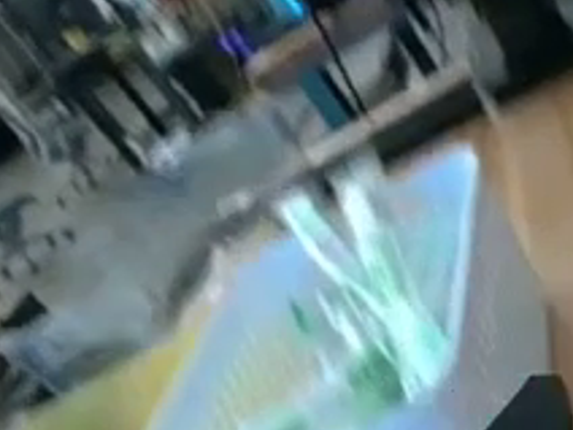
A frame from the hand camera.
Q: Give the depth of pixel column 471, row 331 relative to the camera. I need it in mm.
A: Pixel column 471, row 331 sits about 301 mm away.
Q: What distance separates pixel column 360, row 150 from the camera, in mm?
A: Maybe 797 mm.
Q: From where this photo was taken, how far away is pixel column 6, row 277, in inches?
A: 213.6 in from the camera.
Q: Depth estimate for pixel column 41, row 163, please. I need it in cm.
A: Depth: 567.1 cm.
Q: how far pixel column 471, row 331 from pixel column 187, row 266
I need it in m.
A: Roughly 0.546 m in a straight line.
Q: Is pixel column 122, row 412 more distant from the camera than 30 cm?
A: yep
